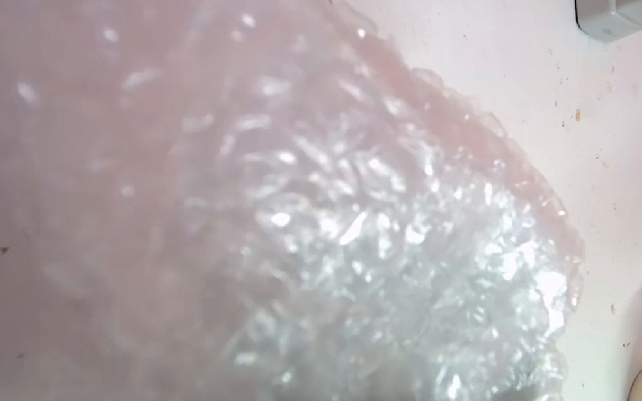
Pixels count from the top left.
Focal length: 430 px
Is it pixel 3,222 or pixel 518,119 that's closer to the camera?
=> Pixel 3,222.
Check whether the distance from the camera to pixel 628,113 exceeds 48 cm. Yes or no?
=> No.
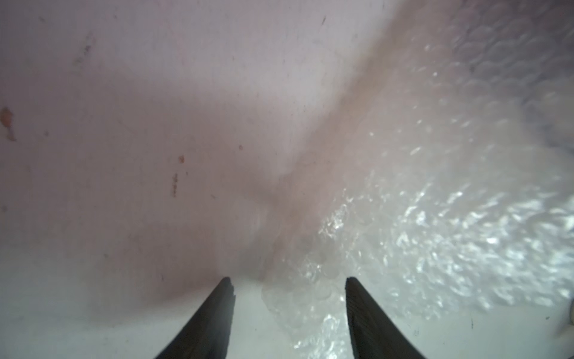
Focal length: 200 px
Is it pixel 173,204 or pixel 330,254 that's closer to the camera?
=> Pixel 173,204.
Check whether the distance from the camera to pixel 376,322 exceeds 10 cm. Yes or no?
=> No.
